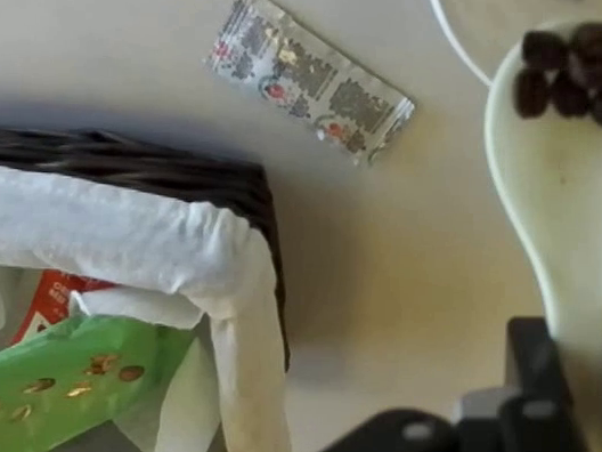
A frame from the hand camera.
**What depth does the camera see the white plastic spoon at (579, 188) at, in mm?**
I'd say 156 mm.

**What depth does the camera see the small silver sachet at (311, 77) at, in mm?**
I'd say 314 mm.

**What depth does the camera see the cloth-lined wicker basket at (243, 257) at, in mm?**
I'd say 292 mm.

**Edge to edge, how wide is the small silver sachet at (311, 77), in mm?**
About 34 mm.

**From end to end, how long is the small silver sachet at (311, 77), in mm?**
76 mm, roughly.

